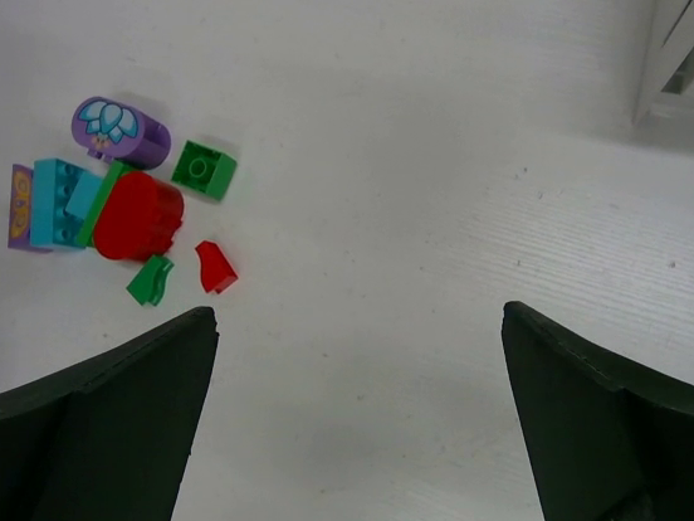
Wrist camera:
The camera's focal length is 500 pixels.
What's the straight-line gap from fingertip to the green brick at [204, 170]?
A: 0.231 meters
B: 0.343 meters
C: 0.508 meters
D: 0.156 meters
A

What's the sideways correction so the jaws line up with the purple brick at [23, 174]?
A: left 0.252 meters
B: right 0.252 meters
A

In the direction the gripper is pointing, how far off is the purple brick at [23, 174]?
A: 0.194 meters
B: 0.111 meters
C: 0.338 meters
A

